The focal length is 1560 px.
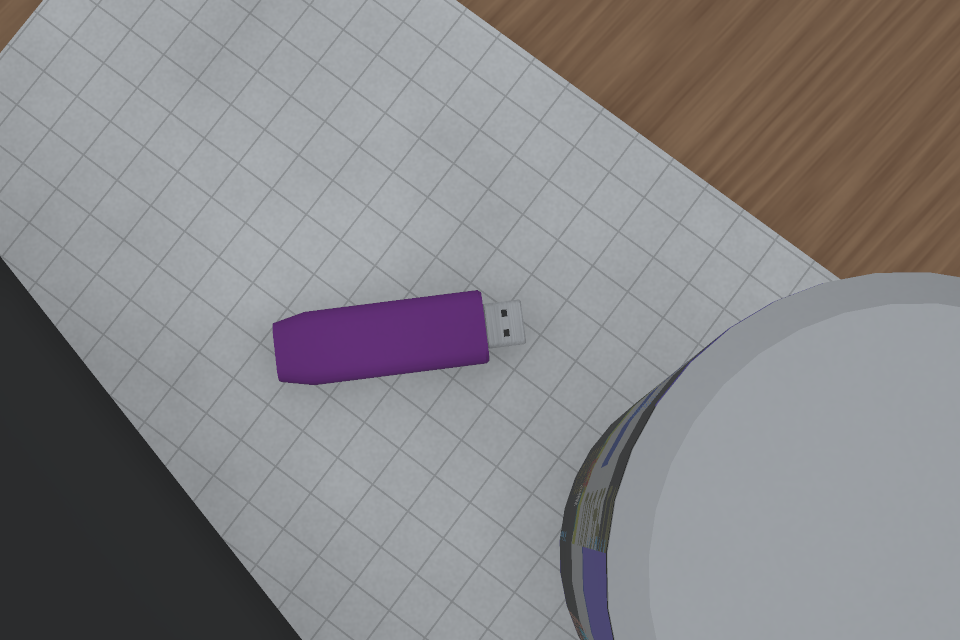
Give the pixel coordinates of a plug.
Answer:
(394, 337)

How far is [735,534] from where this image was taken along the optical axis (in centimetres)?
16.3

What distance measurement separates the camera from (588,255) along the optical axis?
290mm

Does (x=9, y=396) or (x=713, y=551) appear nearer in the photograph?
(x=713, y=551)

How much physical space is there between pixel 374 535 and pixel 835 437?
13.5 centimetres

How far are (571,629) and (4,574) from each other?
14.8 centimetres

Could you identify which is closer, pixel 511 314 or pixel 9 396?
pixel 9 396

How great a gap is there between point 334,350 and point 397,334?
0.46 inches

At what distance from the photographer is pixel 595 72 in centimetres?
29.7

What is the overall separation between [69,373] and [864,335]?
150 millimetres

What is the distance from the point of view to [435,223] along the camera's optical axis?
291 mm

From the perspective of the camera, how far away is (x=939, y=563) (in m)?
0.162

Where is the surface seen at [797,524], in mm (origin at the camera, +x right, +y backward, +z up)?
(33, -163, -21)

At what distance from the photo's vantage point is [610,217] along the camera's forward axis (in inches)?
11.46

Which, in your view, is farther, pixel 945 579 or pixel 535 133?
pixel 535 133

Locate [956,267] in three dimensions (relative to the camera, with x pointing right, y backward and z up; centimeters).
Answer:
(8.9, -29.2, 1.0)

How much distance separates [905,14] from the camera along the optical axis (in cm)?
29.8

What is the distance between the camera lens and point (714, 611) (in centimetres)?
16.2
